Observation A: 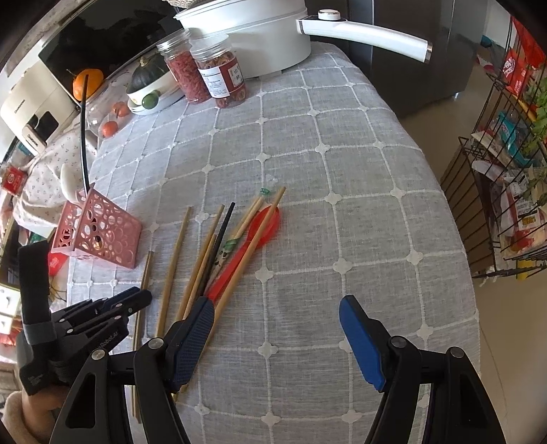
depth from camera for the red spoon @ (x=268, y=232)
8.0 inches or so.
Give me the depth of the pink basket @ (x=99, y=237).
Looks like 7.2 inches.
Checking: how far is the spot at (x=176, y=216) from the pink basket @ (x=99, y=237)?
Somewhere around 3.9 inches.
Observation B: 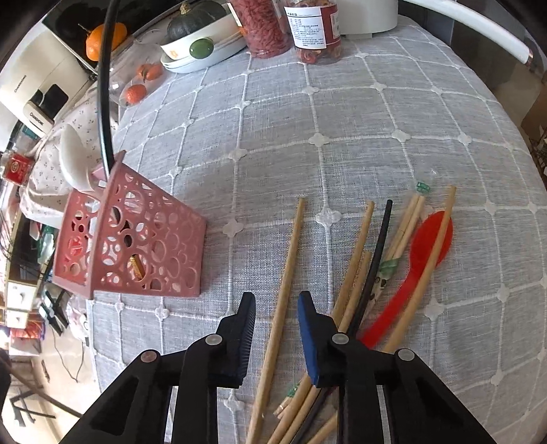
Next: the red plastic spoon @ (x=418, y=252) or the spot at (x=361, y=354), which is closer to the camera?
The spot at (x=361, y=354) is closest.
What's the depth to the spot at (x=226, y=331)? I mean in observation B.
About 3.1 inches from the camera.
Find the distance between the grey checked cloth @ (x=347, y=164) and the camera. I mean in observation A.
9.0 inches or so.
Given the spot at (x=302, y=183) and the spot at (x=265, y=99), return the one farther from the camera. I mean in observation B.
That's the spot at (x=265, y=99).
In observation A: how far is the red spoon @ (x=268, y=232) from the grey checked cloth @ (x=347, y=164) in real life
The distance is about 4.6 inches.
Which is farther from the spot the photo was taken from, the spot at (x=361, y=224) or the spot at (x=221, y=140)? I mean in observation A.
The spot at (x=221, y=140) is deeper.
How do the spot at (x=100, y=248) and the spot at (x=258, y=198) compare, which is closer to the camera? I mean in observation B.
The closer one is the spot at (x=100, y=248).
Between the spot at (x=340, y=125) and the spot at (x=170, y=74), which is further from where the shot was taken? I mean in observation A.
The more distant is the spot at (x=170, y=74).
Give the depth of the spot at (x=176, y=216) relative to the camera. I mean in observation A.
Estimated at 9.7 inches.
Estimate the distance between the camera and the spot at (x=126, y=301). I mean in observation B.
7.1 inches from the camera.
